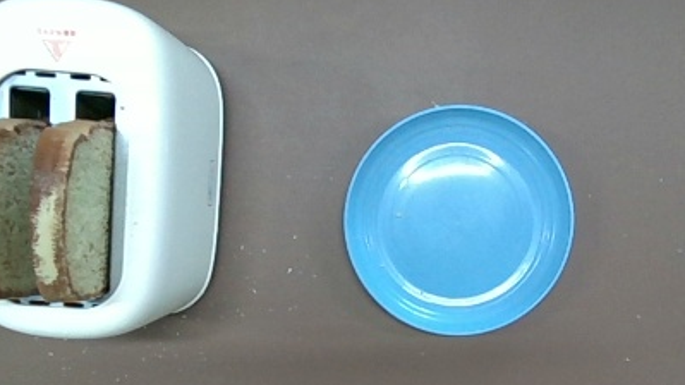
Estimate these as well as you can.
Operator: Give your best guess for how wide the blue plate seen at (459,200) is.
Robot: Around 7.7 inches, I'd say.
